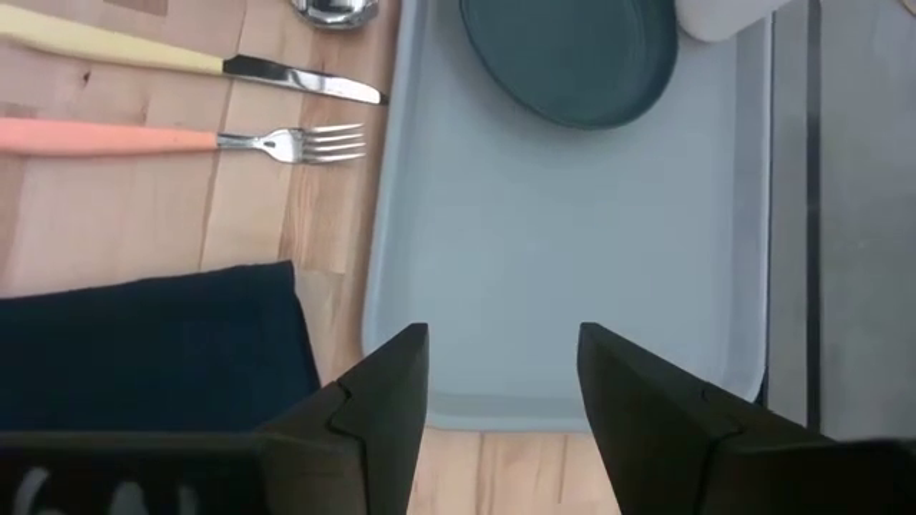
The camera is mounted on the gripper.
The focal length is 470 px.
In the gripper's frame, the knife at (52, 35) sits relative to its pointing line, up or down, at 8.3 centimeters up.
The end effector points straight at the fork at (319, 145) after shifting 10.5 centimeters left and 1.7 centimeters up.
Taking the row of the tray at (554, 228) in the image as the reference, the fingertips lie below it.
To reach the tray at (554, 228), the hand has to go right.
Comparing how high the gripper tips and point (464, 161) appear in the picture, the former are lower.
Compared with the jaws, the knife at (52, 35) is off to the left.
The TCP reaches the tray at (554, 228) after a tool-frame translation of 6.6 centimeters right, 5.2 centimeters down and 26.0 centimeters forward.
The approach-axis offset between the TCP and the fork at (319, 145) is 22.7 centimeters.
